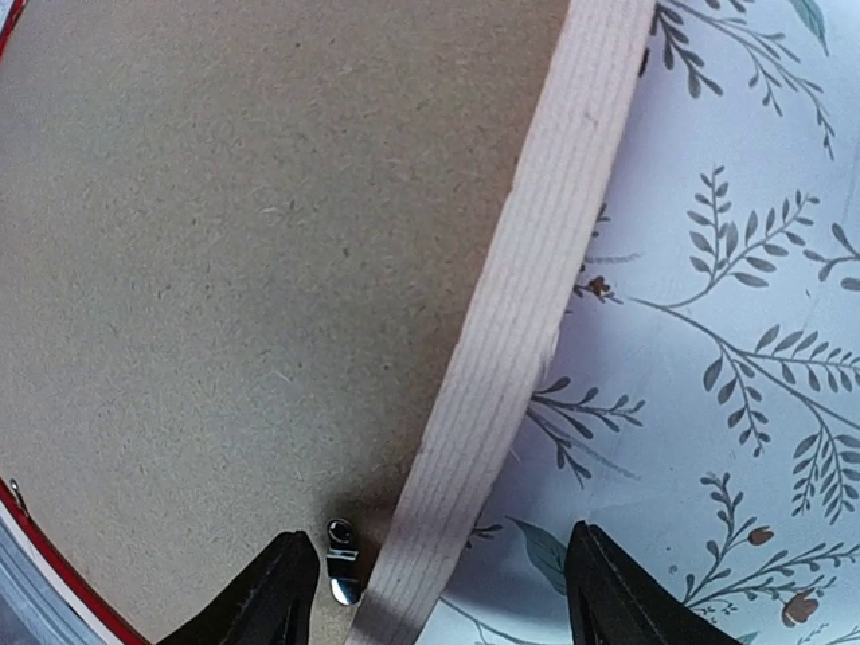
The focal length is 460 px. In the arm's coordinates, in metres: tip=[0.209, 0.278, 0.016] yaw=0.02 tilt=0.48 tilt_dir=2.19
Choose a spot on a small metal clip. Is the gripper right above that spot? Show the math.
Small metal clip: pixel (341, 558)
Where the gripper would land: (438, 554)
Error right in the picture ≈ -0.024 m
Error up in the picture ≈ -0.006 m
Picture right, in the arm's axes = (cos(yaw), sin(yaw)) = (cos(0.02), sin(0.02)) = (1.000, 0.020)
Picture up, in the arm's axes = (-sin(yaw), cos(yaw)) = (-0.020, 1.000)
Move = error right × picture right + error up × picture up = -0.024 × (1.000, 0.020) + (-0.006) × (-0.020, 1.000) = (-0.024, -0.006) m
Goal = tip + move = (0.209, 0.278) + (-0.024, -0.006) = (0.185, 0.272) m
Distance to move = √((-0.024)² + (-0.006)²) = 0.025 m
Lined up (within 0.02 m)? 0.025 ≥ 0.02, so no
